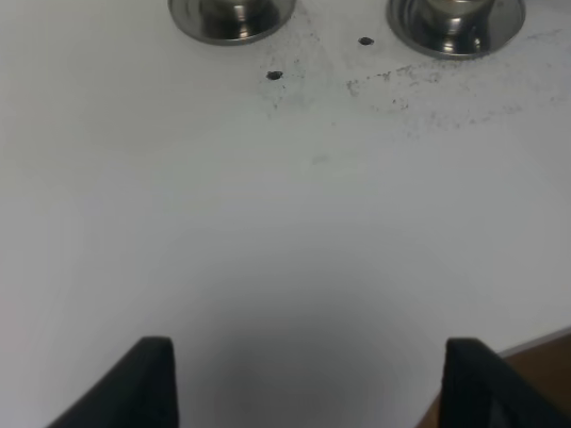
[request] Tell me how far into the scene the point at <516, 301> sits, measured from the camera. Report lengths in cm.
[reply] Roughly 36.4 centimetres from the viewpoint.
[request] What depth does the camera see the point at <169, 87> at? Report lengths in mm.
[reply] Around 457 millimetres.
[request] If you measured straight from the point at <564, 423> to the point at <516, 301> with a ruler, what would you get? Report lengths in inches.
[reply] About 11.4 inches apart.
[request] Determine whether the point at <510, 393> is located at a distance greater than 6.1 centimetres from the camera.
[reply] Yes.
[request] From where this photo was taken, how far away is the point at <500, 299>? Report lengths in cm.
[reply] Its depth is about 36.6 centimetres.
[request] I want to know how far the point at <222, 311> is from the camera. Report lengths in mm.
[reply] 370 millimetres, roughly.
